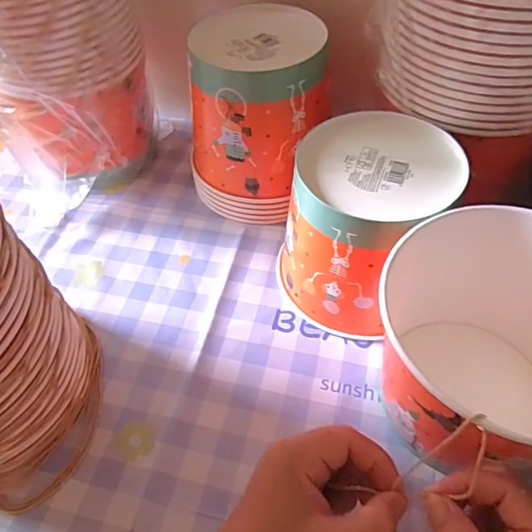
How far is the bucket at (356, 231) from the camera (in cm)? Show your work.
Edge pixels: (419, 118), (306, 319)
True size ≈ 20.1 cm
Size in pixels = √((419 − 306)² + (319 − 118)²) = 231 px
Focal length ≈ 460 px
Distance = focal length × true size / size in pixels = 460 × 20.1 / 231 = 40.0 cm
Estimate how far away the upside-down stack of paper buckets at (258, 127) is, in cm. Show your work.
Edge pixels: (259, 4), (259, 224)
True size ≈ 22.7 cm
Size in pixels = 224 − 4 = 220 px
Distance = focal length × true size / size in pixels = 460 × 22.7 / 220 = 47.5 cm
